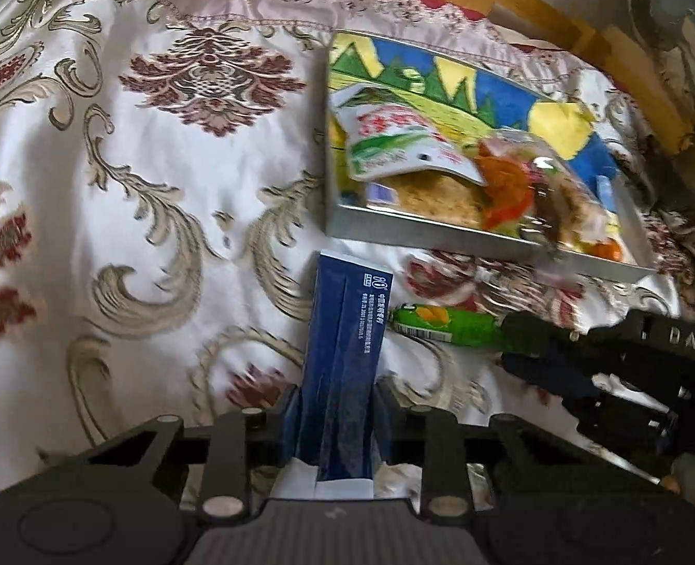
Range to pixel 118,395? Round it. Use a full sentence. In this image, the depth of pixel 118,395 is roughly 14cm.
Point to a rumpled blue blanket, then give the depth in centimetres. I don't see any rumpled blue blanket in this image.
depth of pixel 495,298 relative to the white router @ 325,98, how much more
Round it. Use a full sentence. I can't find the white router in this picture.
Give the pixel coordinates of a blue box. 343,336
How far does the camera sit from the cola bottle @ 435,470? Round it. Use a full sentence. I can't spot any cola bottle.
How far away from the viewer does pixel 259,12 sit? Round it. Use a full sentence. The range from the camera to pixel 259,12 is 36cm.
